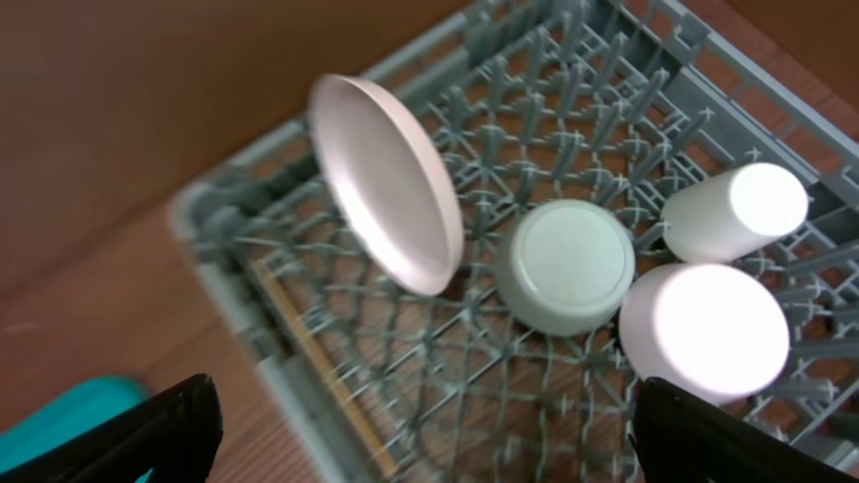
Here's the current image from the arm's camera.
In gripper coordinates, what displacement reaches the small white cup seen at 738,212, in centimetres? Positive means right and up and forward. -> 22.7, -4.2, 22.5
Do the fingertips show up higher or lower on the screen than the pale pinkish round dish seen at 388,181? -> Lower.
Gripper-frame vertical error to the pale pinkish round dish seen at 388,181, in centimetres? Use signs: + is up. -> -3.3
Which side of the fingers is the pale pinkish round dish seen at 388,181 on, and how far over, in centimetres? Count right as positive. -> -3.2
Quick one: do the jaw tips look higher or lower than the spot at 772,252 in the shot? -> Lower.
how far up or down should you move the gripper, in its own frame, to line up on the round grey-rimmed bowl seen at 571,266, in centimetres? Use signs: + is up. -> -9.0
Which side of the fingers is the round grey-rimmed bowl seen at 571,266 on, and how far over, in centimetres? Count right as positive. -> 11.3
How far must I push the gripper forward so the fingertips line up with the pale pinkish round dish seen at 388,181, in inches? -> 10.6
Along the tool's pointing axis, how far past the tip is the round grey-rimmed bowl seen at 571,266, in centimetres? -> 23.2
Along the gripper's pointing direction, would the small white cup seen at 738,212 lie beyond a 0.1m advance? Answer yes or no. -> Yes.
